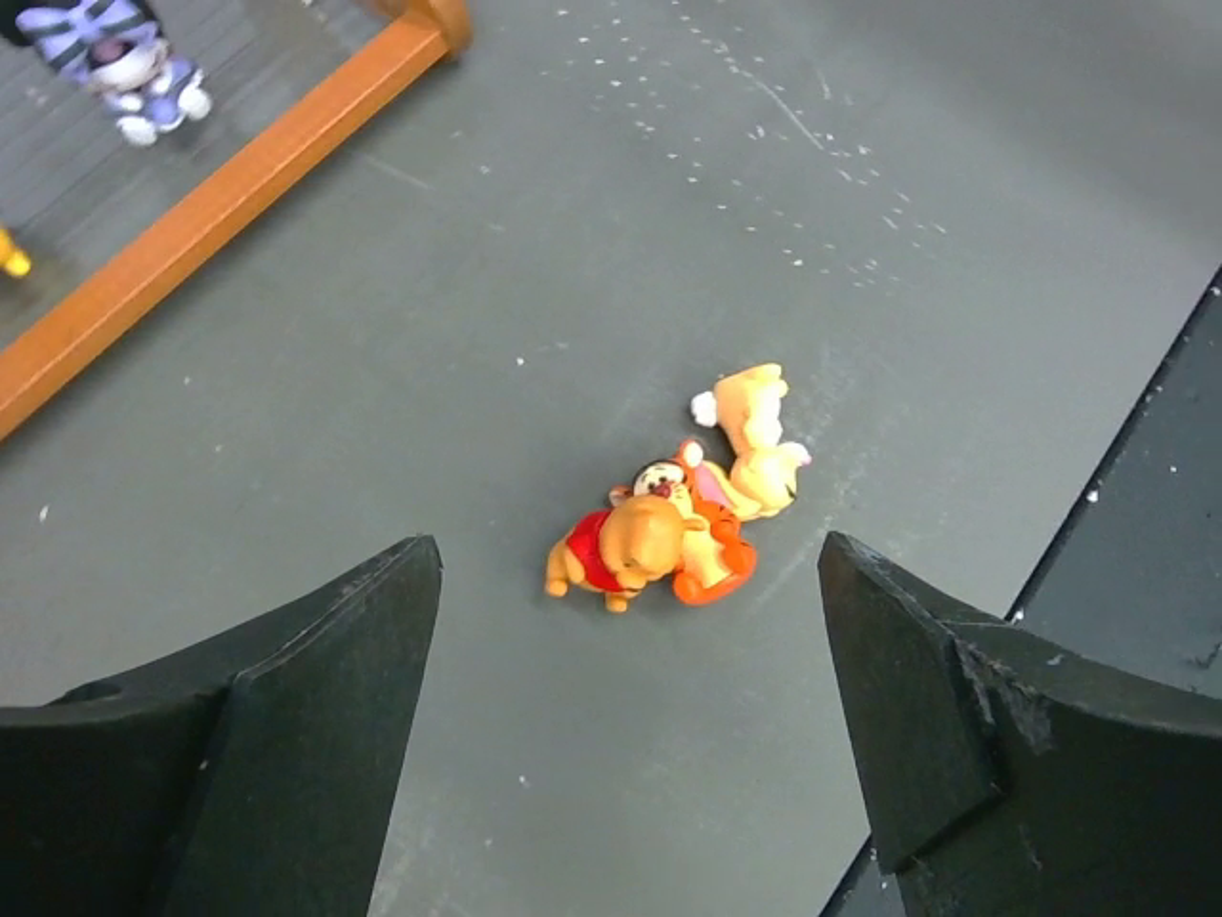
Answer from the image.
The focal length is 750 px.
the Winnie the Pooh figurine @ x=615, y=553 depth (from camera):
218 millimetres.
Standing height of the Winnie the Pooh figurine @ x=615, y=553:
45 millimetres.
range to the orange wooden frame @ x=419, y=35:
265 millimetres.
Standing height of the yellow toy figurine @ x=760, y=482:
24 millimetres.
